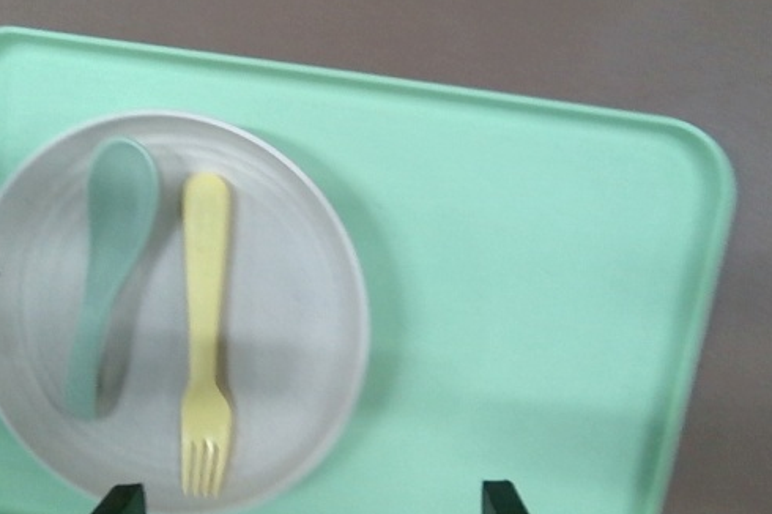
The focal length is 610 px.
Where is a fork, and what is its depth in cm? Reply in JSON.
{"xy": [207, 352], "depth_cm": 30.5}
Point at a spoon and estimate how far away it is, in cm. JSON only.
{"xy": [112, 257], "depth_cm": 29.7}
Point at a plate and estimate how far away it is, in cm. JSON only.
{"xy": [296, 290], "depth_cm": 30.2}
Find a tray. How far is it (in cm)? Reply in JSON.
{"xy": [525, 338], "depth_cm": 29.6}
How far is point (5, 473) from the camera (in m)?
0.334
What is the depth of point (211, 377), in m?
0.306
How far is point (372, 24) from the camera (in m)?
0.288
